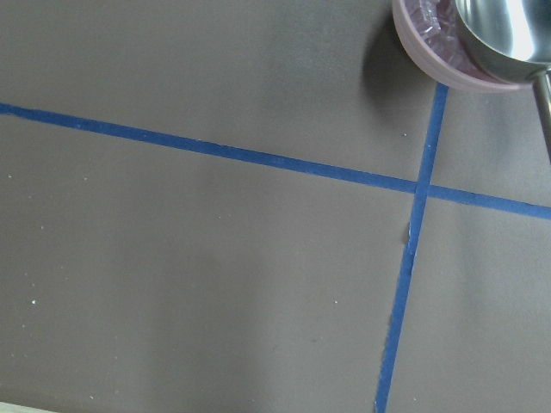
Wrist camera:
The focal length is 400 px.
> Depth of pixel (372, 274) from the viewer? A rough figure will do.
about 326 mm
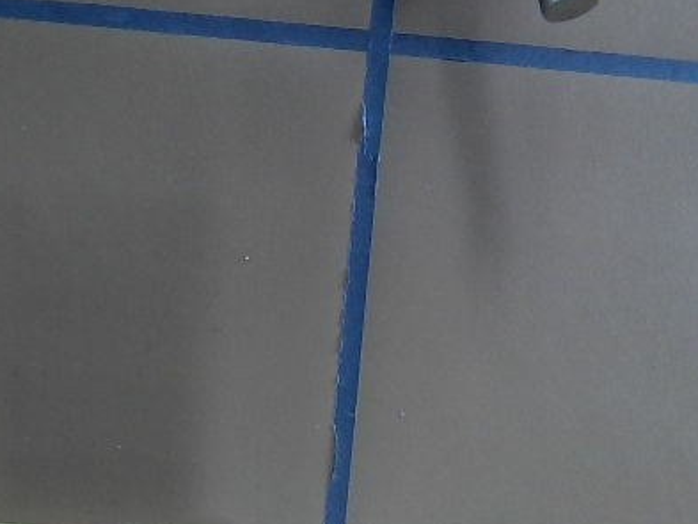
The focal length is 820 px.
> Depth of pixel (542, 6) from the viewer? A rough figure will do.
about 278 mm
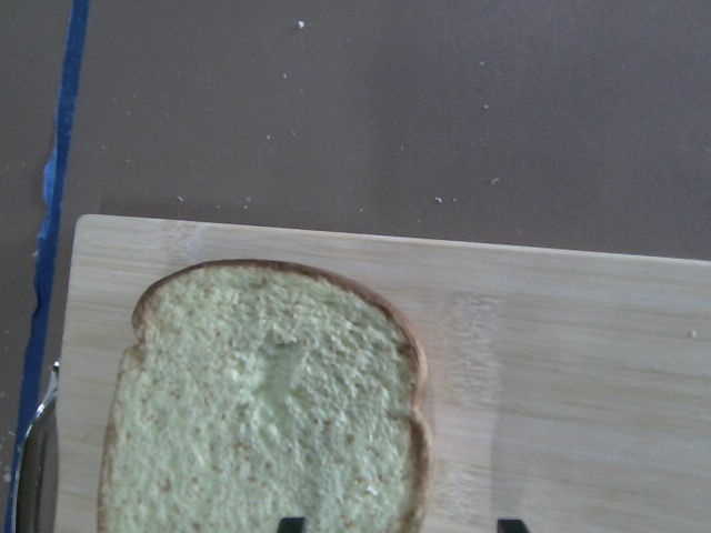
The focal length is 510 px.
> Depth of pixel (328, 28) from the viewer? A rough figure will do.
about 210 mm
